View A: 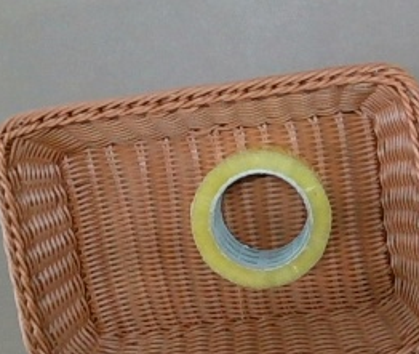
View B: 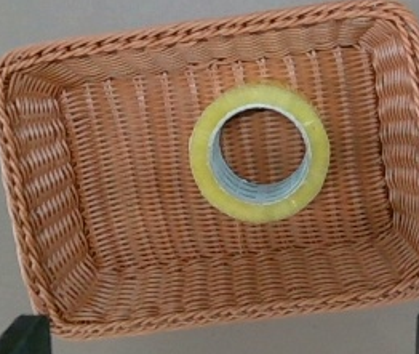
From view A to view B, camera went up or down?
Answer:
down
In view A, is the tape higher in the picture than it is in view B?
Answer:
no
